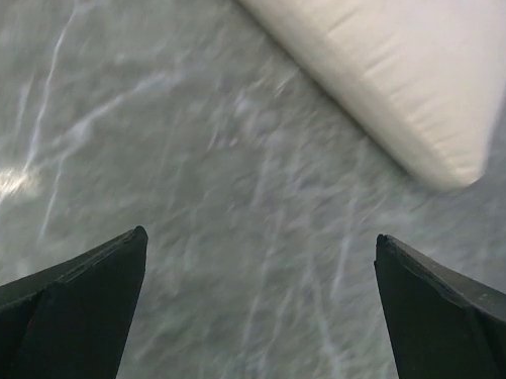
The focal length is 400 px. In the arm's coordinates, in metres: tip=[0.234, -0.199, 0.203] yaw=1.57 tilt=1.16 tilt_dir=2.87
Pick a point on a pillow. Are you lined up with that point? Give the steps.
Pillow: at (409, 34)
Where the gripper would land if lowered vertically: (142, 257)
Gap right in the image ≈ 0.187 m
Gap up in the image ≈ 0.196 m
Image right, in the arm's axes = (cos(yaw), sin(yaw)) = (cos(1.57), sin(1.57)) = (0.001, 1.000)
Image up, in the arm's axes = (-sin(yaw), cos(yaw)) = (-1.000, 0.001)
Move = gap right × image right + gap up × image up = 0.187 × (0.001, 1.000) + 0.196 × (-1.000, 0.001) = (-0.196, 0.187) m
Target = tip + move = (0.234, -0.199) + (-0.196, 0.187) = (0.038, -0.012) m
Distance to move = √((-0.196)² + 0.187²) = 0.271 m
Lined up (within 0.02 m)? 0.271 ≥ 0.02, so no
